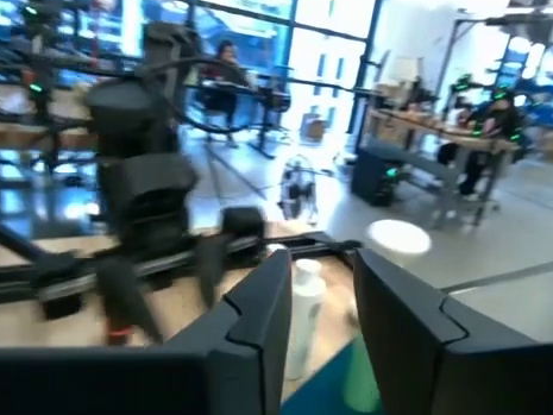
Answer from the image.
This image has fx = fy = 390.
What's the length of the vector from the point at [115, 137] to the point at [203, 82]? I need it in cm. 411.0 centimeters
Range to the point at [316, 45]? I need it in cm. 501.4 centimeters
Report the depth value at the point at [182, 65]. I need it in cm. 50.7 centimeters
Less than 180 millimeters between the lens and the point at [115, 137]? Nope
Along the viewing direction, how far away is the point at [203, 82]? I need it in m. 4.170 meters
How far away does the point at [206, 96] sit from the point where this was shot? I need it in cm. 461.9 centimeters
